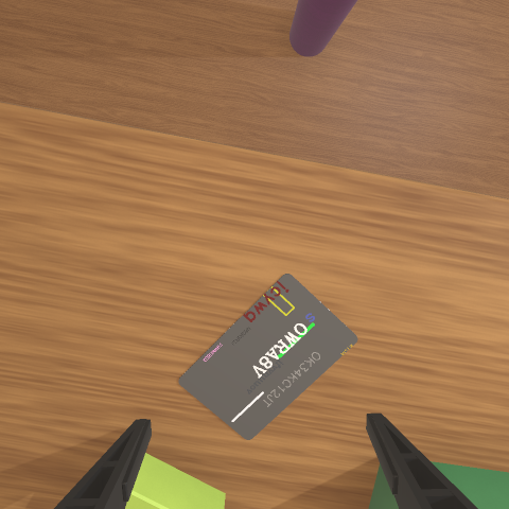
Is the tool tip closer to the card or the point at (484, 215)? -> card
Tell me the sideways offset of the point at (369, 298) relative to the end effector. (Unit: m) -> 0.058 right
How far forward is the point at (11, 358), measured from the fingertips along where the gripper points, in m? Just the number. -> 0.072
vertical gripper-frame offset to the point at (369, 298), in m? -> 0.028 up
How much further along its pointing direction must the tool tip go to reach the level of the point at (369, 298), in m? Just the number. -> 0.068
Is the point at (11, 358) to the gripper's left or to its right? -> left
